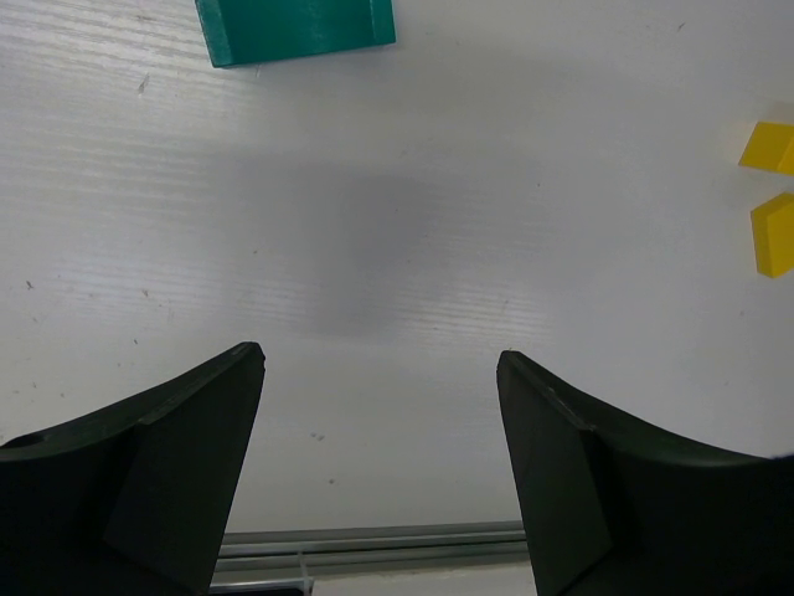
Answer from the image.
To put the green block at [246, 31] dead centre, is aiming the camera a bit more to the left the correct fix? Yes.
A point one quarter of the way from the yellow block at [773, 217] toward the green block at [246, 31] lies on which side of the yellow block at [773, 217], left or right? Left.
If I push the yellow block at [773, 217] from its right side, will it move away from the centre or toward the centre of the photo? Toward the centre.
